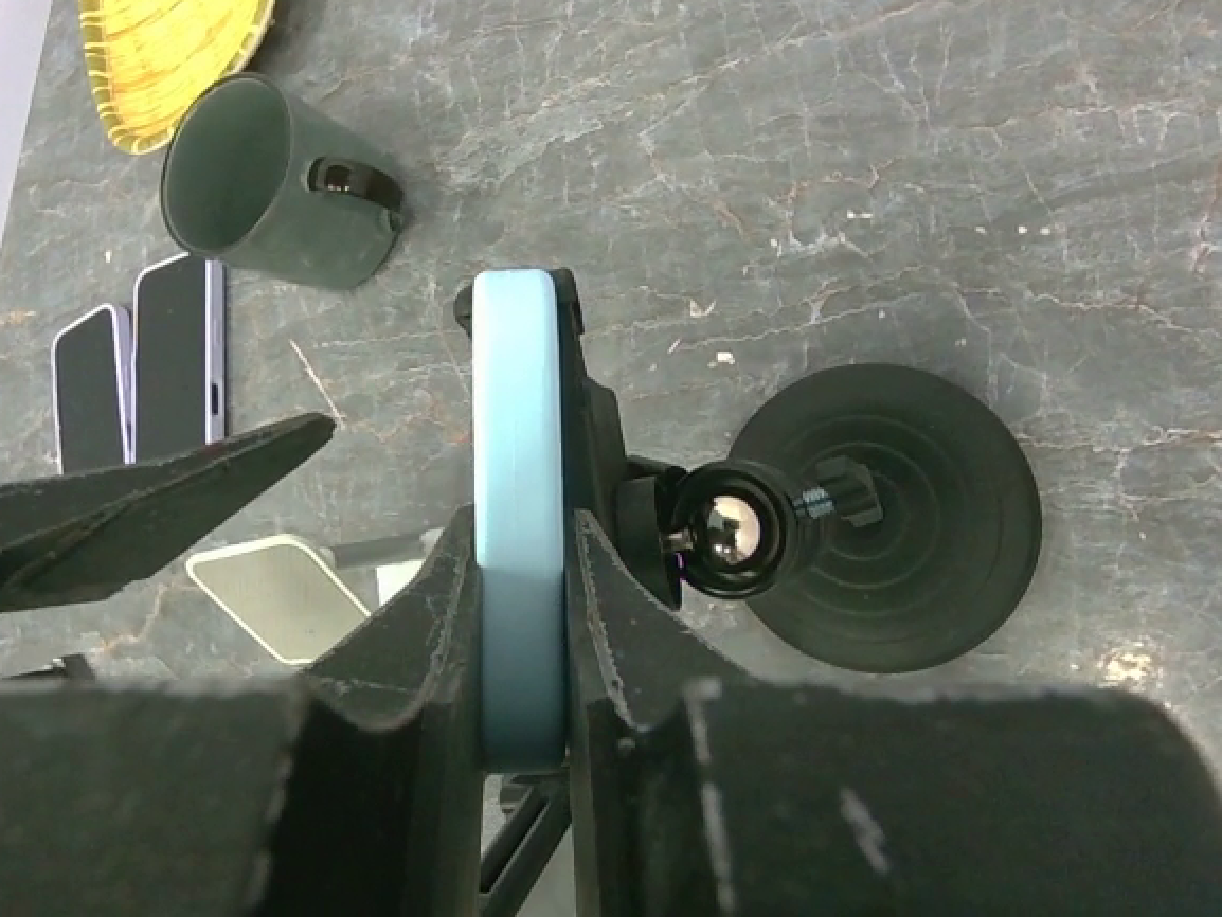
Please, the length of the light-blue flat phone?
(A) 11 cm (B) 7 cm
(B)
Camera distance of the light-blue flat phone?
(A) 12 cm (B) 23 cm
(A)
